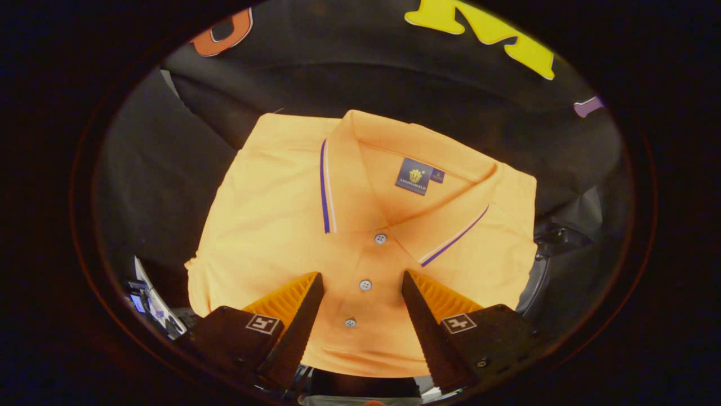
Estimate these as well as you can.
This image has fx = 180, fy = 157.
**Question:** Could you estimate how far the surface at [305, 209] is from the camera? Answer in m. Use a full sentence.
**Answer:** In this image, the depth of the surface at [305, 209] is roughly 0.15m.

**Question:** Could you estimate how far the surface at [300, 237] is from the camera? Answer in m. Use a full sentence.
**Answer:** In this image, the depth of the surface at [300, 237] is roughly 0.14m.

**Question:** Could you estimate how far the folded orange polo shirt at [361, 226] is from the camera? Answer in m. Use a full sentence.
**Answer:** In this image, the depth of the folded orange polo shirt at [361, 226] is roughly 0.14m.

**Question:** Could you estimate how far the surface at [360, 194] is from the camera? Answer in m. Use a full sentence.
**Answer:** In this image, the depth of the surface at [360, 194] is roughly 0.15m.

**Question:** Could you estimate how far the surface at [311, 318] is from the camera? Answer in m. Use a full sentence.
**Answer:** In this image, the depth of the surface at [311, 318] is roughly 0.10m.

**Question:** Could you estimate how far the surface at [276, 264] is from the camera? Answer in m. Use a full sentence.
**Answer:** In this image, the depth of the surface at [276, 264] is roughly 0.13m.

